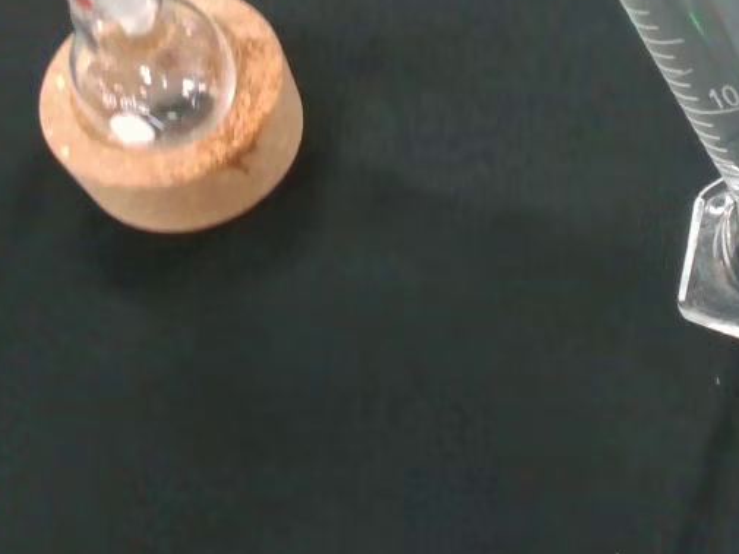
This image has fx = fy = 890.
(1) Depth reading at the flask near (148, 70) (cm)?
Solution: 25.6 centimetres.
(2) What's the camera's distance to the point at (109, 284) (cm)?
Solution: 29.3 centimetres.
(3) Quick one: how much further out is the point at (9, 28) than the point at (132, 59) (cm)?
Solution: 9.2 centimetres.
